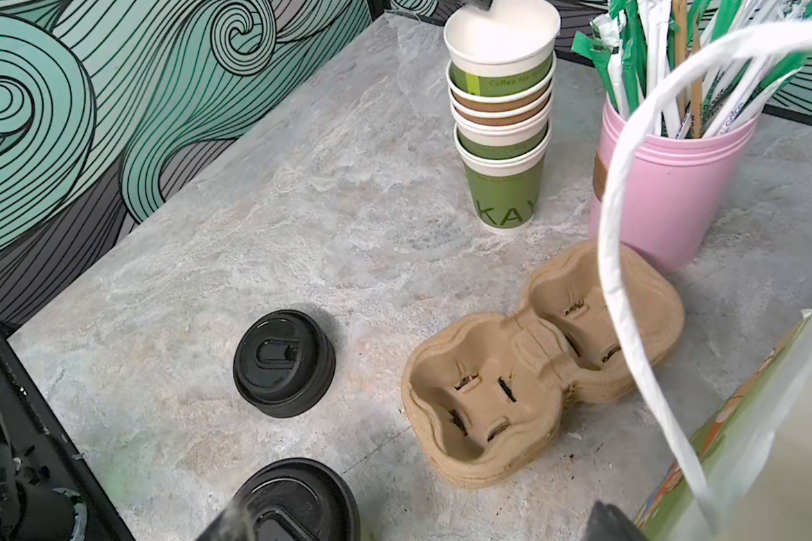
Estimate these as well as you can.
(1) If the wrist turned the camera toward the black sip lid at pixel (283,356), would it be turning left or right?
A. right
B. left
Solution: B
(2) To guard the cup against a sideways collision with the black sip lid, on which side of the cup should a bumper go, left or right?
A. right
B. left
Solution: B
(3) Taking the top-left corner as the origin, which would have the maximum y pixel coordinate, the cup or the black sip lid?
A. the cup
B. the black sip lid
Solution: B
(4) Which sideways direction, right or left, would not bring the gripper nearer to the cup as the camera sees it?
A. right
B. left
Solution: B
